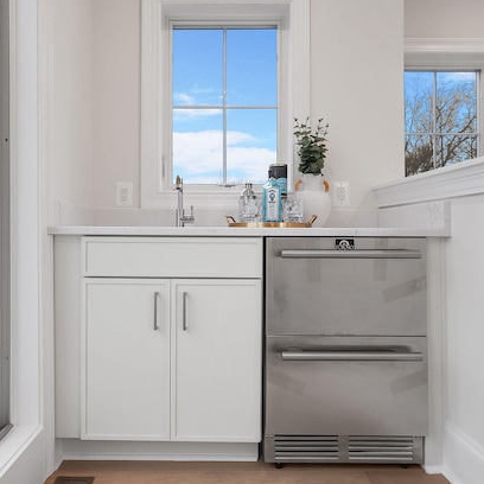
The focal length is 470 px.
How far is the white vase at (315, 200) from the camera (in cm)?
223.0
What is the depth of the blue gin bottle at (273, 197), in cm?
219.9
